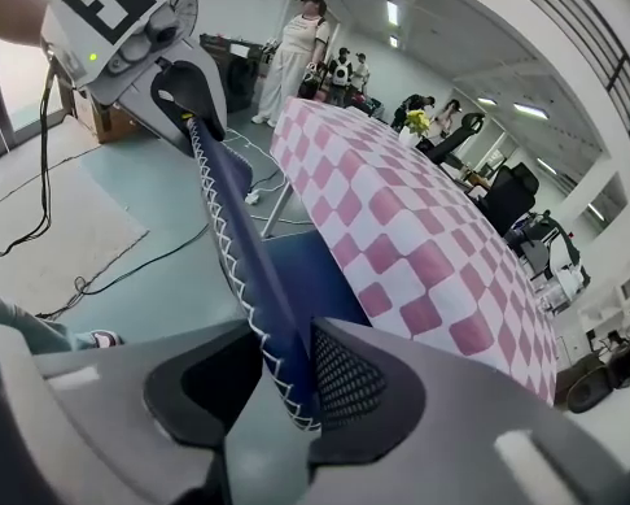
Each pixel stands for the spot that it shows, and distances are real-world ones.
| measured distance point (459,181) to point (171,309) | 3.23m |
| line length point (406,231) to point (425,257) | 0.06m |
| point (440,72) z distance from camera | 3.73m |
